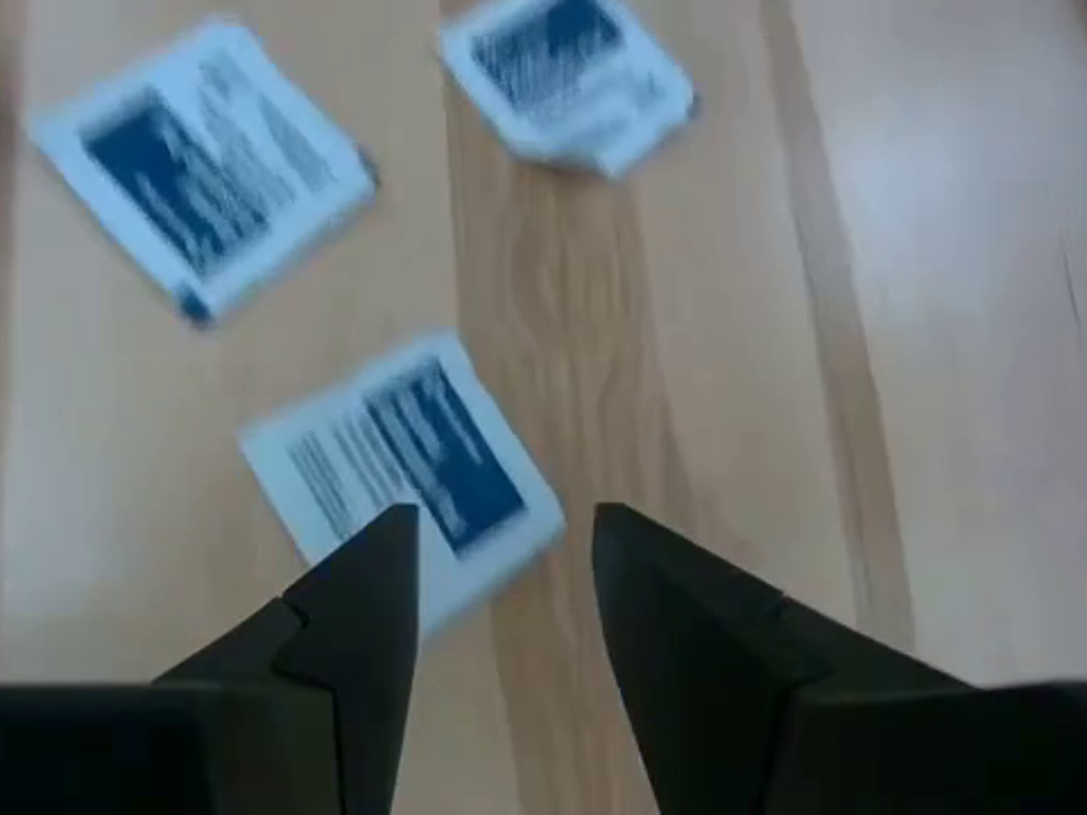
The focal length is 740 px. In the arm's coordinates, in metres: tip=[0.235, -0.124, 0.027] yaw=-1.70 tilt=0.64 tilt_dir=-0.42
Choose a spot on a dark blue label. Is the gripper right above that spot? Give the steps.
Dark blue label: at (435, 444)
Where the gripper would land: (455, 560)
Offset right in the image ≈ -0.004 m
Offset up in the image ≈ 0.023 m
Image right, in the arm's axes = (cos(yaw), sin(yaw)) = (cos(-1.70), sin(-1.70)) = (-0.129, -0.992)
Image up, in the arm's axes = (-sin(yaw), cos(yaw)) = (0.992, -0.129)
Move = offset right × image right + offset up × image up = -0.004 × (-0.129, -0.992) + 0.023 × (0.992, -0.129) = (0.023, 0.001) m
New position = tip + move = (0.235, -0.124) + (0.023, 0.001) = (0.258, -0.123) m
Length of the move = √(0.023² + 0.001²) = 0.023 m
Lined up (within 0.02 m)? 0.023 ≥ 0.02, so no
